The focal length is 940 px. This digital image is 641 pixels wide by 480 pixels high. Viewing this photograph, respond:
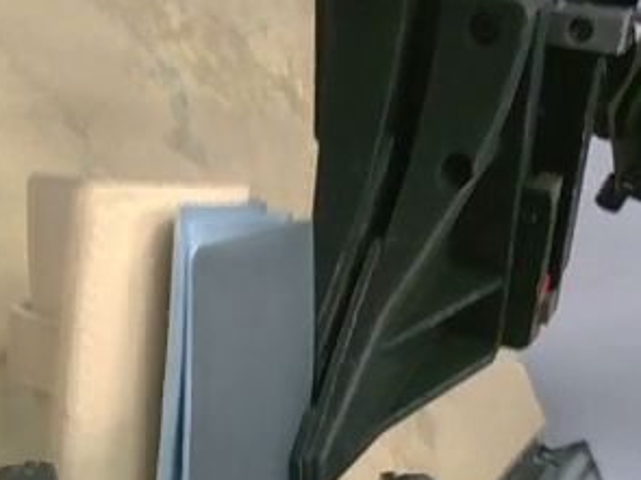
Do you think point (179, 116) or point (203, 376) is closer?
point (203, 376)

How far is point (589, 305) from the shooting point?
783 mm

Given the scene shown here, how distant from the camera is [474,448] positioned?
616 mm

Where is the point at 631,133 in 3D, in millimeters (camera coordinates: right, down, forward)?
(99, -33, 313)

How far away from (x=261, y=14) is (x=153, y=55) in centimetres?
14.3

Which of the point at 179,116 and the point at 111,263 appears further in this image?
the point at 179,116

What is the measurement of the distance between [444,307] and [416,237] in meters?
0.03

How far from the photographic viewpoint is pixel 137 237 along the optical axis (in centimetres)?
15.9

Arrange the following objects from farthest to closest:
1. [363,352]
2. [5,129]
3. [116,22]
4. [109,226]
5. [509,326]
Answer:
[116,22] → [5,129] → [509,326] → [363,352] → [109,226]

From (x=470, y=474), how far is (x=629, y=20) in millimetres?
412

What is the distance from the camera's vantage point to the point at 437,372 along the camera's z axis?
25.1cm

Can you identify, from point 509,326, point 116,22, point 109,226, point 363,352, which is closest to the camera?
point 109,226

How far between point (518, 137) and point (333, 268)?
0.05 meters

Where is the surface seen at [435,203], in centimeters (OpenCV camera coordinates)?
(2.7, -0.8, 22.4)

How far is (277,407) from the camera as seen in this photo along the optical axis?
0.659 feet

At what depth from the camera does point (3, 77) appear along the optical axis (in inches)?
14.34

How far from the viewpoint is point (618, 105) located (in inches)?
12.48

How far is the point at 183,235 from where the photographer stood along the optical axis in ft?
0.54

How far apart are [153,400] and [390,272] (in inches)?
3.01

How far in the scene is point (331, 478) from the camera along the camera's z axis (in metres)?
0.22

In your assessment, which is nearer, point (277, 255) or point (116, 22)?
point (277, 255)

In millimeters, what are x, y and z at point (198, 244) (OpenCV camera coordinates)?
(-22, 1, 166)

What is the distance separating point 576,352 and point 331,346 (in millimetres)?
611
